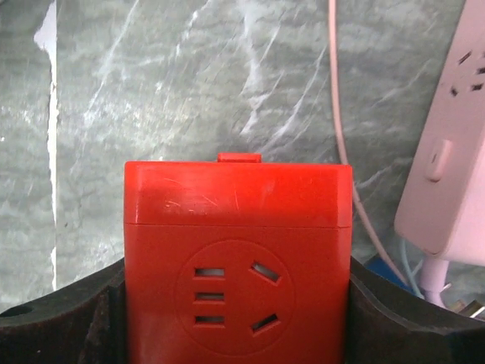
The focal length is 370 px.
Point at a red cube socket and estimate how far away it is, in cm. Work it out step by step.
Pixel: (237, 222)
Edges: (125, 267), (349, 270)
Size in the image = sqrt((349 - 125)**2 + (270 - 267)**2) = 224 px
Physical size ~ 5.7 cm
Depth = focal length * physical size / size in the image = 370 * 5.7 / 224 = 9.4 cm
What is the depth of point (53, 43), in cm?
16.2
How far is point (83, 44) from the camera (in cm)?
16.3
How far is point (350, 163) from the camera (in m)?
0.180
